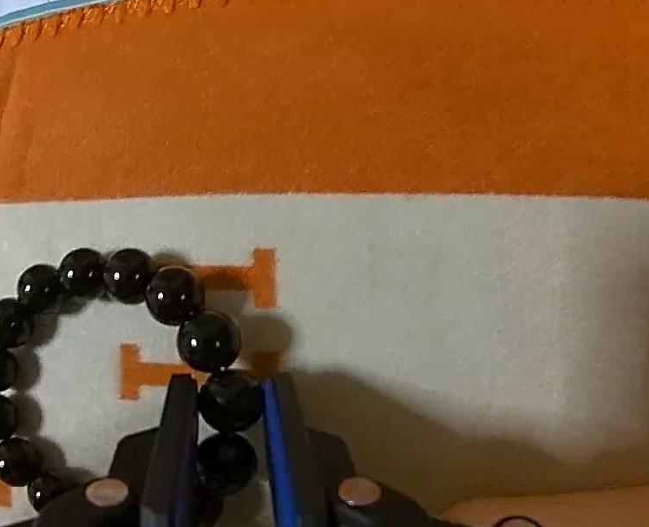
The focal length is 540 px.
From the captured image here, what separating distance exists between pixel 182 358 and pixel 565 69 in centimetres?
14.0

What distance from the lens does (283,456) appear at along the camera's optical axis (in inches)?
3.61

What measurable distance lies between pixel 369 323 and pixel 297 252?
2.7 cm

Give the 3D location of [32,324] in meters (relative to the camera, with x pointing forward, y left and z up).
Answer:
(0.144, 0.088, -0.019)

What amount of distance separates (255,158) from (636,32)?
136 mm

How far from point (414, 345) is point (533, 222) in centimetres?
4.7

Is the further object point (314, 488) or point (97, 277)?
point (97, 277)

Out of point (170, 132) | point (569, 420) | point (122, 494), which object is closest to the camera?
point (122, 494)

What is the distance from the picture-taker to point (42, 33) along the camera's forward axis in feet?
0.55

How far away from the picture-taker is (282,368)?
13.7cm

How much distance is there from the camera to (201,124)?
0.15m

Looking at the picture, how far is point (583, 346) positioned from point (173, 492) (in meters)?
0.11

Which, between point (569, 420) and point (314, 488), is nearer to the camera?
point (314, 488)

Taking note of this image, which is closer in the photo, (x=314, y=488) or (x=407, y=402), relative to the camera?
(x=314, y=488)

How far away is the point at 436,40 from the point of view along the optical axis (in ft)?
0.49

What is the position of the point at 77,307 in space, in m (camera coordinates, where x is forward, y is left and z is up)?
(0.145, 0.073, -0.014)

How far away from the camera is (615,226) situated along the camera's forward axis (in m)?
0.14

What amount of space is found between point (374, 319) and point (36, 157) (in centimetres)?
12.1

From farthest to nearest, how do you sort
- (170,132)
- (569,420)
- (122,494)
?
(170,132) > (569,420) > (122,494)

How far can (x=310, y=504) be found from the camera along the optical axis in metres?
0.08

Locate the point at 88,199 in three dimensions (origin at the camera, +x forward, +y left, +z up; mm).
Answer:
(152, 73, 20)

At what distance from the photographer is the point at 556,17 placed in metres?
0.15

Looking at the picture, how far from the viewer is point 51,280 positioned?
14.1cm
